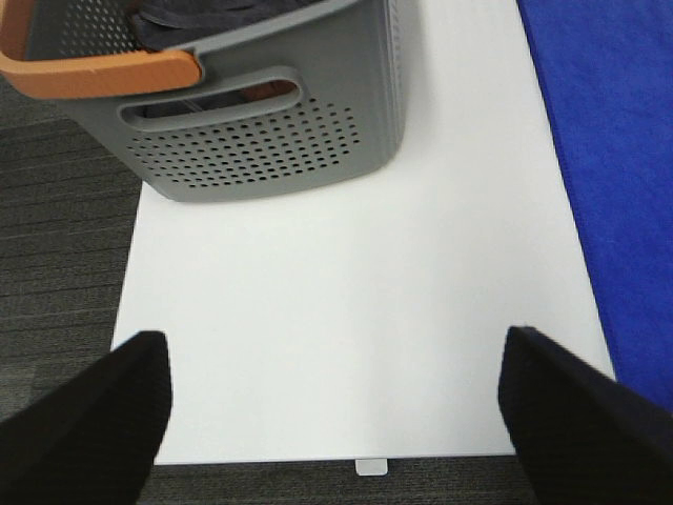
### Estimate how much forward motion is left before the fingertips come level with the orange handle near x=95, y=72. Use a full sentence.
The fingertips would draw level with the orange handle near x=95, y=72 after a forward move of 20.6 cm.

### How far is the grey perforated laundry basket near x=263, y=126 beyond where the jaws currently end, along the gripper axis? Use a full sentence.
Along the tool axis, the grey perforated laundry basket near x=263, y=126 sits beyond the tool tip by 26.0 cm.

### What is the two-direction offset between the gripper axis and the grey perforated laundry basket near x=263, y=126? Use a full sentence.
You point straight at the grey perforated laundry basket near x=263, y=126 after moving 4.5 cm to the left and 1.1 cm up.

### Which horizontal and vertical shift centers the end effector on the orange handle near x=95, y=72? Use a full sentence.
The in-plane displacement between the gripper axis and the orange handle near x=95, y=72 amounts to 13.1 cm to the left and 5.1 cm up.

